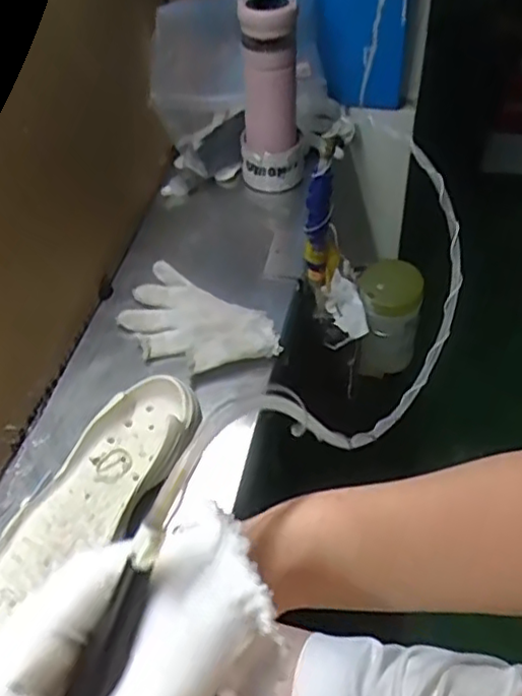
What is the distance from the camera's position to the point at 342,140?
1015 mm

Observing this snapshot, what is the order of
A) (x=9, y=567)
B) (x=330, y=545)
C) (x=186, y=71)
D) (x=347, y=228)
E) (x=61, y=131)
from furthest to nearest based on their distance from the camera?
(x=347, y=228) → (x=186, y=71) → (x=61, y=131) → (x=9, y=567) → (x=330, y=545)

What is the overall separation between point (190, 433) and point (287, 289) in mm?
247

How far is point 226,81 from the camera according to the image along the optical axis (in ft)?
3.133

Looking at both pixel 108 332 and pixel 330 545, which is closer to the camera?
pixel 330 545

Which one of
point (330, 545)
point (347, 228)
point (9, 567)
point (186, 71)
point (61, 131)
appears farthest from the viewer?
point (347, 228)

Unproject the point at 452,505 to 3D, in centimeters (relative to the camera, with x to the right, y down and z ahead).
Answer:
(8.7, 7.2, 30.3)

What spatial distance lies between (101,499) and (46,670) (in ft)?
1.162

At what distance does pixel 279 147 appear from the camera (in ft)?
2.827

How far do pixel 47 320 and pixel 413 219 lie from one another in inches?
26.39

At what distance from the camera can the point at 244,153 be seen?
35.25 inches

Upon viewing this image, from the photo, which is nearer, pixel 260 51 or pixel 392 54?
pixel 260 51

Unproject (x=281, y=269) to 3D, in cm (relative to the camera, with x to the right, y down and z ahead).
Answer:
(2.4, -9.2, 78.3)

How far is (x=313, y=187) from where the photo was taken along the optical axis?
68.7 cm

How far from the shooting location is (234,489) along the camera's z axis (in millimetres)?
607

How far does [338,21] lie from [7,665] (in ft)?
3.109

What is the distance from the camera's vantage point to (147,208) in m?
0.849

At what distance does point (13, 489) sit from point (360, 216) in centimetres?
86.2

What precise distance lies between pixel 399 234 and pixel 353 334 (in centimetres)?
43.8

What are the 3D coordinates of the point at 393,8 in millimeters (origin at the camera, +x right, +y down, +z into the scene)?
(184, -470, 924)

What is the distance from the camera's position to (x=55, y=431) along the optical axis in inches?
25.54

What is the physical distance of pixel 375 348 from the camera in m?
0.866

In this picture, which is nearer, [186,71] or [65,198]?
[65,198]
